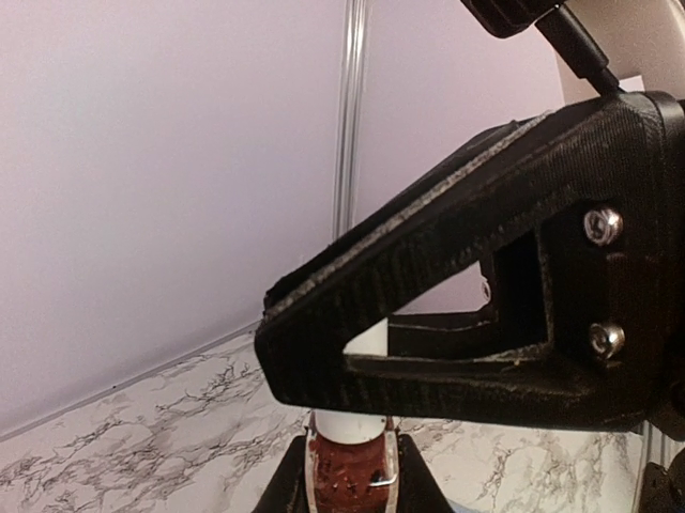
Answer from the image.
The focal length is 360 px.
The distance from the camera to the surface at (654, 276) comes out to 4.8 centimetres.
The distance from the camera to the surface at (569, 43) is 6.3 centimetres.
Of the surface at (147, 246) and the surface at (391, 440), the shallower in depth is the surface at (391, 440).
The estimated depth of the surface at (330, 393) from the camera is 6.4 centimetres.
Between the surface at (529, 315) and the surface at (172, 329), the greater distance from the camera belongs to the surface at (172, 329).
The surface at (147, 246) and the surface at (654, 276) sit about 57.6 centimetres from each other.
